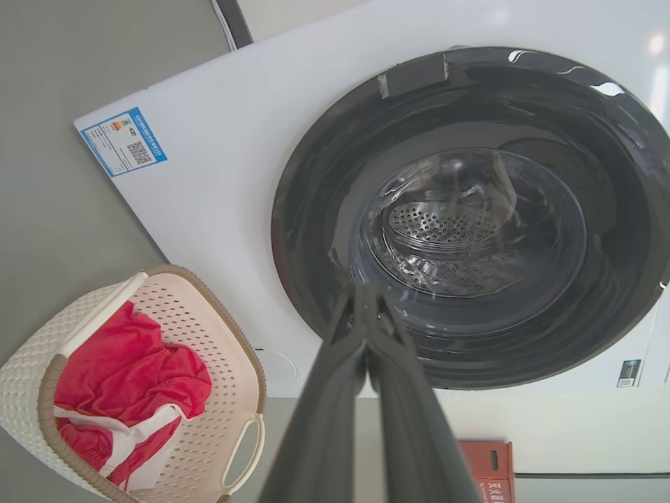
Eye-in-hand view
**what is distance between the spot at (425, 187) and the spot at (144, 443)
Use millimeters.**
Somewhere around 487mm.

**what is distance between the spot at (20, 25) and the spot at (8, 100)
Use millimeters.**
Somewhere around 105mm.

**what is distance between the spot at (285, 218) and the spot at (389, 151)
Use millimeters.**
Somewhere around 159mm.

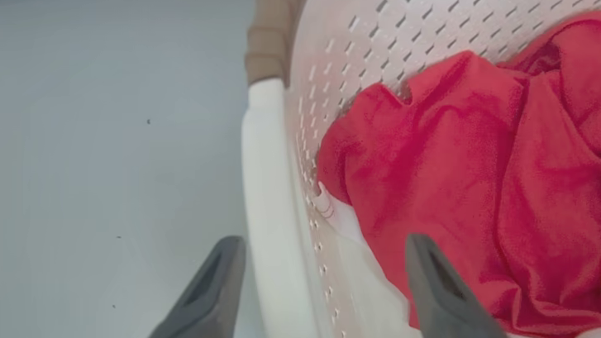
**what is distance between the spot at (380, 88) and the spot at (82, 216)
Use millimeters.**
Somewhere around 181mm.

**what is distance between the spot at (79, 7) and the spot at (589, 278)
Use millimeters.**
Somewhere around 313mm.

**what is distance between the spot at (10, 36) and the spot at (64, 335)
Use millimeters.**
Somewhere around 175mm.

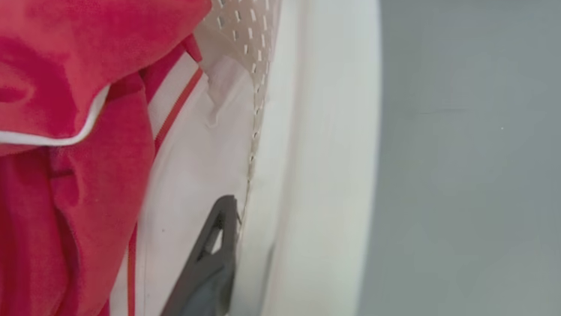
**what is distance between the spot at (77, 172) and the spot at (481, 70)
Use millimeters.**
Somewhere around 212mm.

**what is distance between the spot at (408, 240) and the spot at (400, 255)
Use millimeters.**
Somewhere around 9mm.

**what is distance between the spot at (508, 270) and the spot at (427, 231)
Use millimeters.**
Somewhere around 47mm.

